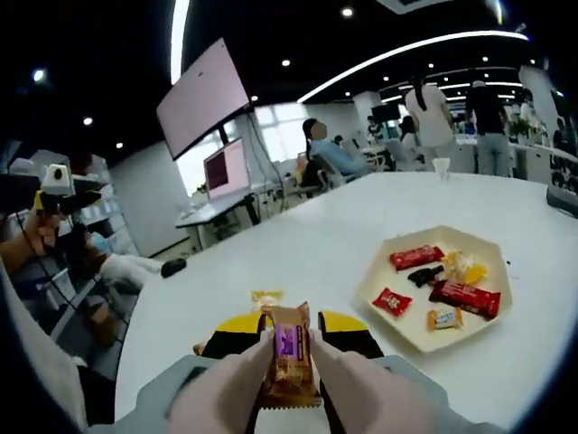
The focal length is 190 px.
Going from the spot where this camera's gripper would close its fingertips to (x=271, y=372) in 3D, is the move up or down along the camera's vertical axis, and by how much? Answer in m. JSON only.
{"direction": "down", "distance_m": 0.027}

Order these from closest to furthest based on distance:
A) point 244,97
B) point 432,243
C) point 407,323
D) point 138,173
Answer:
point 407,323 < point 432,243 < point 244,97 < point 138,173

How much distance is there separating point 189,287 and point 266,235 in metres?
0.268

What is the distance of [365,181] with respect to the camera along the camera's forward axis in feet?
2.760

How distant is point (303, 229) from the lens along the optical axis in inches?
20.51

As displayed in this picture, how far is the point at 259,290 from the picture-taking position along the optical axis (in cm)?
31.6

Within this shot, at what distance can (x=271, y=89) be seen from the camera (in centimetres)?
392.0

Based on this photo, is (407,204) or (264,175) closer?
(407,204)

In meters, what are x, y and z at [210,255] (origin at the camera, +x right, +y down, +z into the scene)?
(-0.251, 0.097, 0.548)

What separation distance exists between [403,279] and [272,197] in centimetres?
405.7

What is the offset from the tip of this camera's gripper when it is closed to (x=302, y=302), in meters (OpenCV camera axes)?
(0.003, 0.058, 0.132)

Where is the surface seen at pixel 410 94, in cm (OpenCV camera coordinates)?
(105.5, -115.8, 116.9)

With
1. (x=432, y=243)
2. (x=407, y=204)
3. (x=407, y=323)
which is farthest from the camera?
(x=407, y=204)

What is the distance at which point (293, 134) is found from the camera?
16.322 feet

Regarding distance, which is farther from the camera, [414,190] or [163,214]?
[163,214]

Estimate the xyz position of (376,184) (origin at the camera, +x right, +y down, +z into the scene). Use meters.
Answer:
(0.347, -0.162, 0.728)

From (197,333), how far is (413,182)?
80.0cm

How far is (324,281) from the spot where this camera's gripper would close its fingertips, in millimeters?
171

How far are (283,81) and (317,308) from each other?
5.011m

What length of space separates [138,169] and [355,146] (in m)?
4.592

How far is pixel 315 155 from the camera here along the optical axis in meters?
1.757

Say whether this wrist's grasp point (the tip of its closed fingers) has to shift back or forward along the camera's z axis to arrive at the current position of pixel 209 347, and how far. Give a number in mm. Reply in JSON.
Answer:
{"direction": "back", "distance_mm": 62}

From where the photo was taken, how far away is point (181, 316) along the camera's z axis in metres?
0.288

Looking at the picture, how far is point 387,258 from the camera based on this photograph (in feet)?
0.858

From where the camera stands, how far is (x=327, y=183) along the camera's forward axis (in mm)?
2298

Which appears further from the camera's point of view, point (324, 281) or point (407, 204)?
point (407, 204)

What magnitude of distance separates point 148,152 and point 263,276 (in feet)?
15.799
